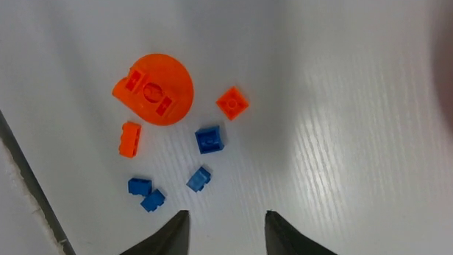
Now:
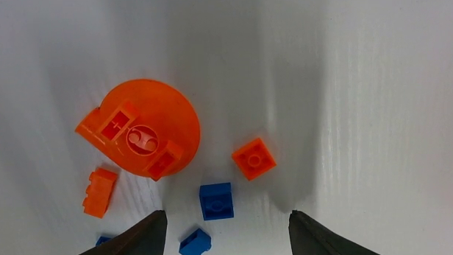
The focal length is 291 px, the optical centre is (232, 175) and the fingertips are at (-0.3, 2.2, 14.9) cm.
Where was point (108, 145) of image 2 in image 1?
[132, 102]
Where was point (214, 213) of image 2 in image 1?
[207, 147]
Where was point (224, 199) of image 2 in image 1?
[214, 135]
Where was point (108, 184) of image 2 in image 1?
[135, 133]
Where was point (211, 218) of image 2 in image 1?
[206, 152]
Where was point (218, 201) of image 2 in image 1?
[210, 138]
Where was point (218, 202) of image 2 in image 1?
[210, 138]
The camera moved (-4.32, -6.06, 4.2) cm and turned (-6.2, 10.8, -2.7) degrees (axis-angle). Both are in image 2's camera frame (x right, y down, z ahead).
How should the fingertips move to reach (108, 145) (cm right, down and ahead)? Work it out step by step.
In image 1: (132, 102)
Lens distortion: small
Without the rotation = (132, 102) rotated by (6.2, -10.8, 2.7) degrees = (65, 52)
Shift in y = 52 − 145 = -93 px
Pixels from centre = 52 − 175 = -123 px
Depth = (focal length × move down − pixels from centre × move ahead) ÷ shift = (291 × (-6.06) − (-123) × 4.2) ÷ (-93) = (-1763.46 − (-516.6)) ÷ (-93) = -1246.86 ÷ (-93) = 13.4 cm
Right of the camera = (x − centre x) × depth ÷ focal length = (108 − 232) × 13.4 ÷ 291 = -5.7 cm
Down from the camera = (y − centre y) × depth ÷ focal length = (145 − 175) × 13.4 ÷ 291 = -1.4 cm
Offset = (right, down, depth) − fingertips = (-5.7, -1.4, 13.4) − (-0.3, 2.2, 14.9) = (-5.4, -3.6, -1.5) cm
Between the fingers? no
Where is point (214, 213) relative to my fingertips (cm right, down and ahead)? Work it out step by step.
In image 1: (207, 147)
Lens distortion: small
Without the rotation = (207, 147) rotated by (6.2, -10.8, 2.7) degrees = (151, 111)
Shift in y = 111 − 213 = -102 px
Pixels from centre = 111 − 175 = -64 px
Depth = (focal length × move down − pixels from centre × move ahead) ÷ shift = (291 × (-6.06) − (-64) × 4.2) ÷ (-102) = (-1763.46 − (-268.8)) ÷ (-102) = -1494.66 ÷ (-102) = 14.7 cm
Right of the camera = (x − centre x) × depth ÷ focal length = (214 − 232) × 14.7 ÷ 291 = -0.9 cm
Down from the camera = (y − centre y) × depth ÷ focal length = (213 − 175) × 14.7 ÷ 291 = 1.9 cm
Offset = (right, down, depth) − fingertips = (-0.9, 1.9, 14.7) − (-0.3, 2.2, 14.9) = (-0.6, -0.3, -0.2) cm
Between the fingers? yes
